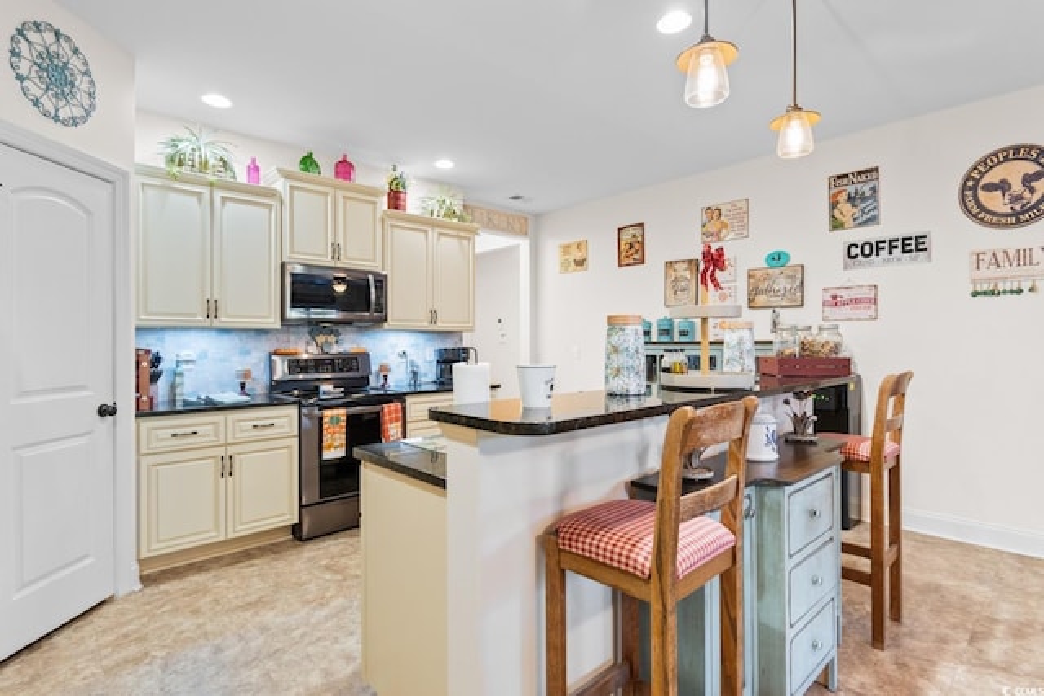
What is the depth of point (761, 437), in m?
1.910
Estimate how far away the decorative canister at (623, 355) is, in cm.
181.4
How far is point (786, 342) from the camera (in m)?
3.520
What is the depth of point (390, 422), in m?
3.779
